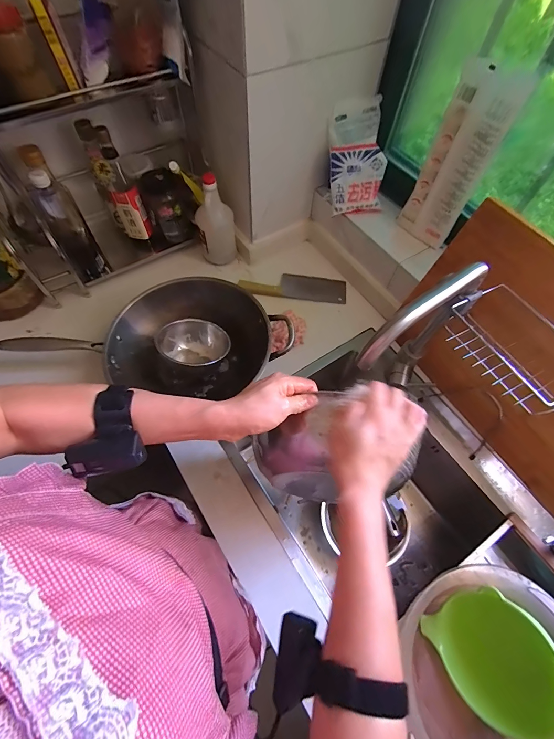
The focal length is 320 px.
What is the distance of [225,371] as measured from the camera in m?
0.73

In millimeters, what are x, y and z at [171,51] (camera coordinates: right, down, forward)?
(-193, -580, 593)

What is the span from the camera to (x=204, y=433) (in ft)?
1.22

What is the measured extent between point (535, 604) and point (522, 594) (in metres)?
0.02

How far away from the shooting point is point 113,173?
736 mm

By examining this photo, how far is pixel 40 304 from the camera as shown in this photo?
77.5cm

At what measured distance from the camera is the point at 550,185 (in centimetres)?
67.6

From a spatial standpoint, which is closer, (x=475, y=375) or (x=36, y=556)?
(x=36, y=556)

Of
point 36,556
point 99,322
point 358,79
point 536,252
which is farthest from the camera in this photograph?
point 99,322

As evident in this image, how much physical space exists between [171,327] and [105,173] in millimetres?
385

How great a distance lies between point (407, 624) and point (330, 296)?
659 mm

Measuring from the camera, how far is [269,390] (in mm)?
385

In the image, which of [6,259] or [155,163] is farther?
[155,163]

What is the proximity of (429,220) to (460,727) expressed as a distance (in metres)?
0.88

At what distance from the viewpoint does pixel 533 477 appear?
1.949 ft

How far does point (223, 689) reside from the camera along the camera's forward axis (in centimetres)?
34.1

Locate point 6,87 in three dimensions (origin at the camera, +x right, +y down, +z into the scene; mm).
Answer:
(-448, -468, 538)

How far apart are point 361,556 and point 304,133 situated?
0.78 meters

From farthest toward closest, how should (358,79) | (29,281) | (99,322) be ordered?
(99,322) > (29,281) > (358,79)

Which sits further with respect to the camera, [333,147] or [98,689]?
[333,147]

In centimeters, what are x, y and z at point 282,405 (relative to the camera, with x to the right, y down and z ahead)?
(0.6, 4.2, 38.1)

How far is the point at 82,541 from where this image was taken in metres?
0.23

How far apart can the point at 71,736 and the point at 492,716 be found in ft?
1.84
